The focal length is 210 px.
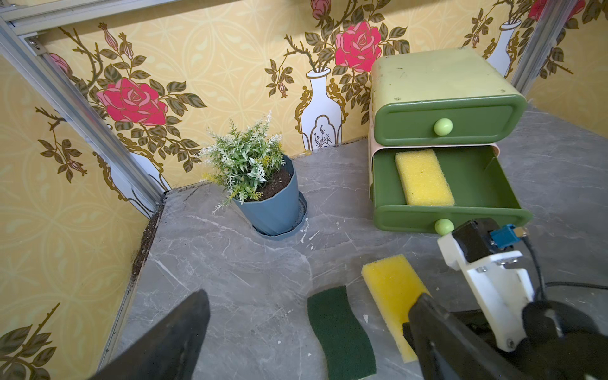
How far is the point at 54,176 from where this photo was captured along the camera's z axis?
0.390 metres

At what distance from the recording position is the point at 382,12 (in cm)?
50.0

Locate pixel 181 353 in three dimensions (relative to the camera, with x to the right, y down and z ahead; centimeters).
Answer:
(-4.7, 5.9, 7.9)

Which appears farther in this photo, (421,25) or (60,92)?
(421,25)

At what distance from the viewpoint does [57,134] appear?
41.3 cm

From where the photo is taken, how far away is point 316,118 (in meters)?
0.624

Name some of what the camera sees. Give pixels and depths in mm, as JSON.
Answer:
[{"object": "open drawer", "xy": [477, 178], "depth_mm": 340}, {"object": "yellow sponge", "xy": [424, 178], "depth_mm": 329}]

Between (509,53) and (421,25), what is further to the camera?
(509,53)

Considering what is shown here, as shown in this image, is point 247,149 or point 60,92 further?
point 60,92

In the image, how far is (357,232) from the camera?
0.438m

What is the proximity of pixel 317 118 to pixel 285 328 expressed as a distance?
0.493 metres

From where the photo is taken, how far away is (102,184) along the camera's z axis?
0.482 metres

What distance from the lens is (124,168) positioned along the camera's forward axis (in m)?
0.538

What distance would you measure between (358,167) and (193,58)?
457mm

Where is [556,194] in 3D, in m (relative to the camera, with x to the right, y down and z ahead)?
(0.505, 0.020, 0.426)

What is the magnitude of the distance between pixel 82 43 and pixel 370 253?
0.666 meters

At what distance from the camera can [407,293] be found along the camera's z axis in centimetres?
27.5

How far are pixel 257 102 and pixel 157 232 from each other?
0.395 m
